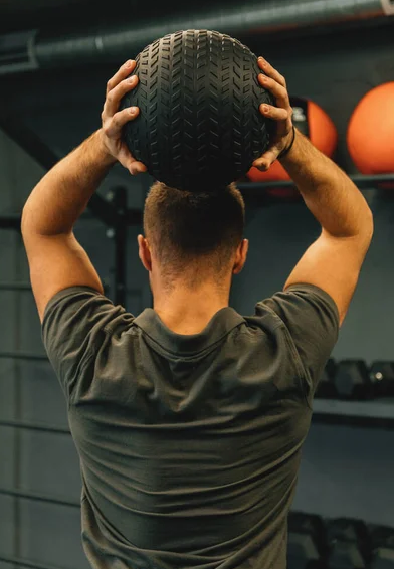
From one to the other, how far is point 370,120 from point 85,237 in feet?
5.26

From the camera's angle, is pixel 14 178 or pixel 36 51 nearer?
pixel 36 51

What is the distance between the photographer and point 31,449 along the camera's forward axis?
3.64 meters

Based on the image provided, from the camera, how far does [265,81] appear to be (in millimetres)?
1141

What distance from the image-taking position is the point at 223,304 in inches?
49.1

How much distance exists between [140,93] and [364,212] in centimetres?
53

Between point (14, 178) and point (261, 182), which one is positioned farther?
point (14, 178)

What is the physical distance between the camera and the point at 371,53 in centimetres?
288

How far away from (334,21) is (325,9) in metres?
0.06

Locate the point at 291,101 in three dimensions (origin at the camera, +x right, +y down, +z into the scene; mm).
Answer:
(342, -660, 2555)

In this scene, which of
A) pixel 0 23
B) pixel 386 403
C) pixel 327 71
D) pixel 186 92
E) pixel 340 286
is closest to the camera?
pixel 186 92

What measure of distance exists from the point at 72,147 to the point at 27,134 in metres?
0.90

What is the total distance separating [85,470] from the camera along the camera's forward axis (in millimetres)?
1271

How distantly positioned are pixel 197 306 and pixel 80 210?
0.32 m

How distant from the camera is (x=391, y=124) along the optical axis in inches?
93.7

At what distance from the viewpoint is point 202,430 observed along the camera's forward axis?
1.15 meters

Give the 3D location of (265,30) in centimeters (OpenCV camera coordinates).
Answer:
(26, -96, 269)

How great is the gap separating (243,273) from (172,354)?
6.63 feet

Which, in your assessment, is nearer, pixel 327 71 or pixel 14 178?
pixel 327 71

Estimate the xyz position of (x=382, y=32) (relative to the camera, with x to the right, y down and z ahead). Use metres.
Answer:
(0.74, -1.01, 2.85)

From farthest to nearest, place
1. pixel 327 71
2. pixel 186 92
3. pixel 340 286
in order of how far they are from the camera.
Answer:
pixel 327 71
pixel 340 286
pixel 186 92

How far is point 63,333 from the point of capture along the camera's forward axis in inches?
47.9

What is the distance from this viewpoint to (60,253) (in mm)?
1343
